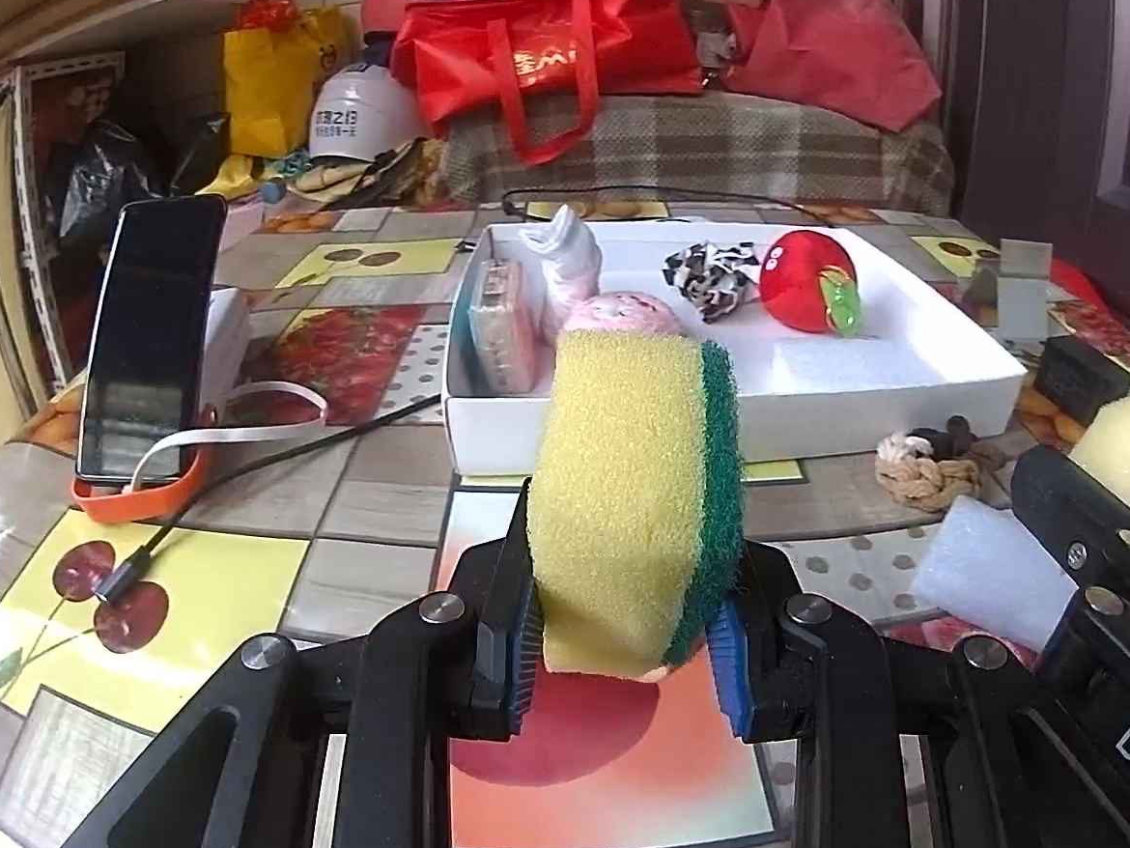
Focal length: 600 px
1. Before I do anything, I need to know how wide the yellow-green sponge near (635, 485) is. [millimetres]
Close to 29 millimetres.
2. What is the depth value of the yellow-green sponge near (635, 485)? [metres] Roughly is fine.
It's roughly 0.08 metres from the lens.
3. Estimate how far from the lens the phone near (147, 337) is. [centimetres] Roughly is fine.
Approximately 23 centimetres.
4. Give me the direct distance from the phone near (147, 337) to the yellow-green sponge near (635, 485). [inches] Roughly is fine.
Roughly 11 inches in a straight line.
